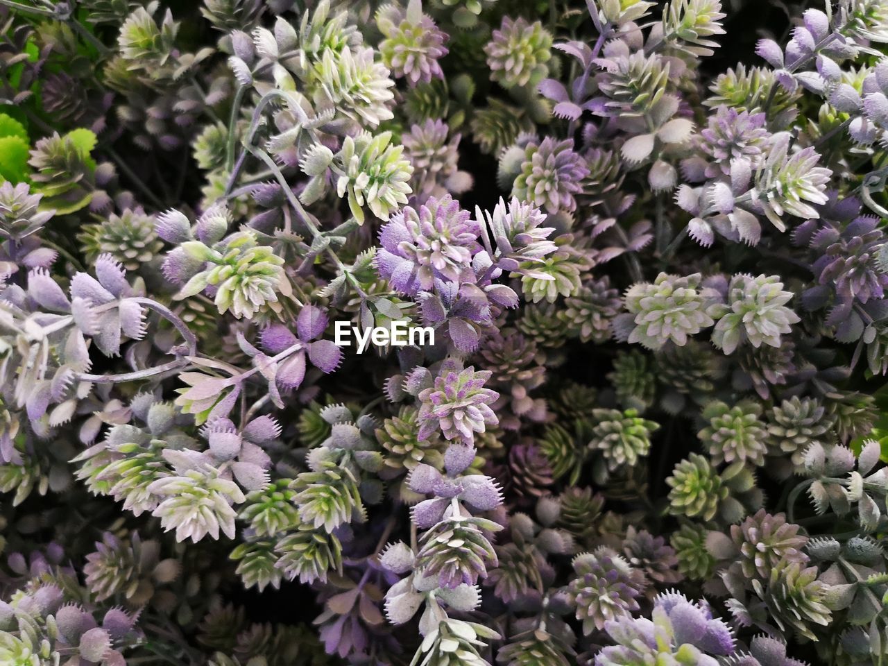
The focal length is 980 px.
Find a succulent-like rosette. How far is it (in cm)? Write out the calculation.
Position in the image: (427, 245)
Edge pixels: (380, 275), (471, 218)
Span in pixels = √((471 − 380)² + (275 − 218)²) = 107 px
Real span ≈ 4.2 cm
Distance = focal length × real span / span in pixels = 980 × 4.2 / 107 = 38.5 cm
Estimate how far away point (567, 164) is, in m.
0.469
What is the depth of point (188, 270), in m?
0.407
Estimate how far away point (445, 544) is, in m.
0.382
